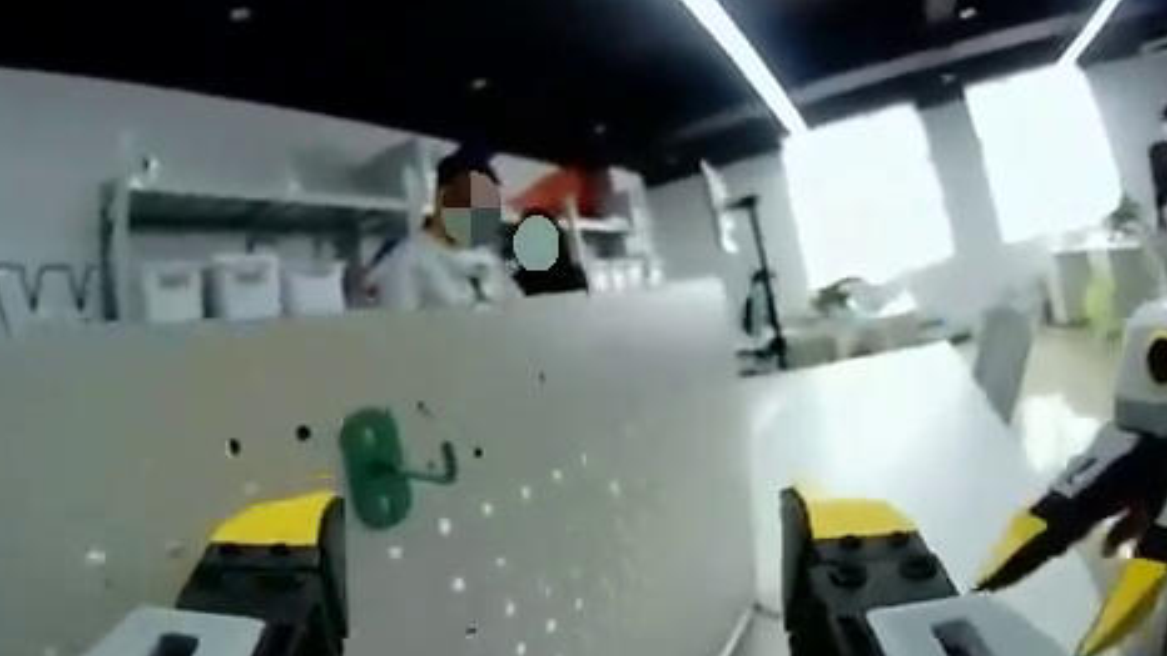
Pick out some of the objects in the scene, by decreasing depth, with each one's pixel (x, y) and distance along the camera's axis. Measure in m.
- white storage bin: [316, 289], 1.984 m
- white storage bin: [241, 286], 1.667 m
- metal shelf rack: [128, 206], 1.599 m
- white storage bin: [171, 291], 1.526 m
- green plastic hook: [379, 479], 0.167 m

